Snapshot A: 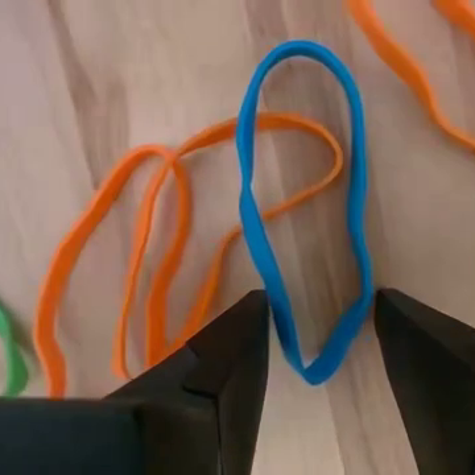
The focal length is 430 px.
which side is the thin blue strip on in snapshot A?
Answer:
Right.
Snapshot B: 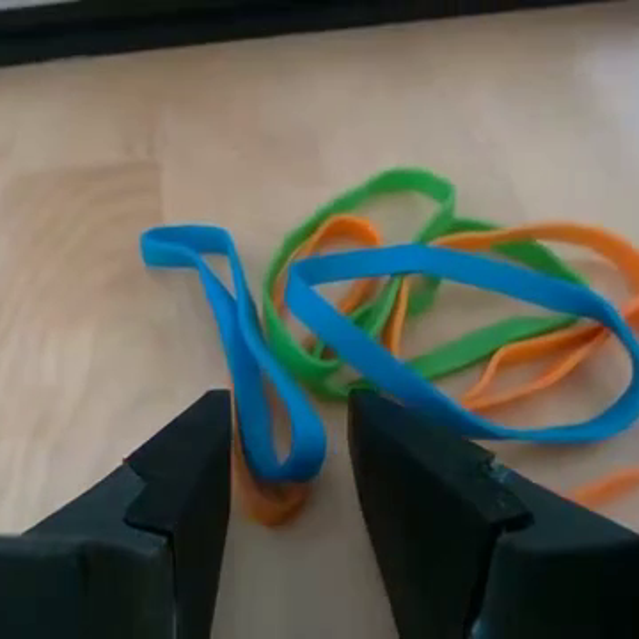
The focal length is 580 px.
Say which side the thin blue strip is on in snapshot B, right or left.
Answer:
Left.
